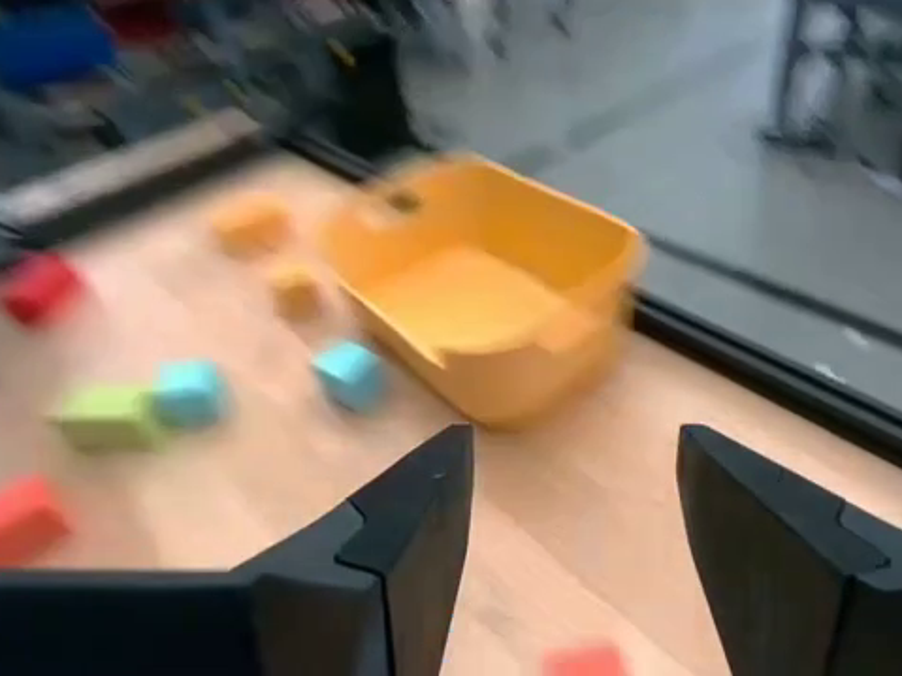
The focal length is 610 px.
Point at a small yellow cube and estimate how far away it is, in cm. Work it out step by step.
Pixel: (253, 219)
Edge pixels: (217, 233), (287, 216)
Span in the image = √((287 - 217)² + (233 - 216)²) = 72 px
Physical span ≈ 6.2 cm
Depth = focal length × physical span / span in the image = 610 × 6.2 / 72 = 52.5 cm
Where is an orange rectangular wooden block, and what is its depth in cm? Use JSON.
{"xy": [0, 530], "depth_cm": 31.7}
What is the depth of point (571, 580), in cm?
29.2
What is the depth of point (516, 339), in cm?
30.6
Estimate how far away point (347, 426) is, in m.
0.381
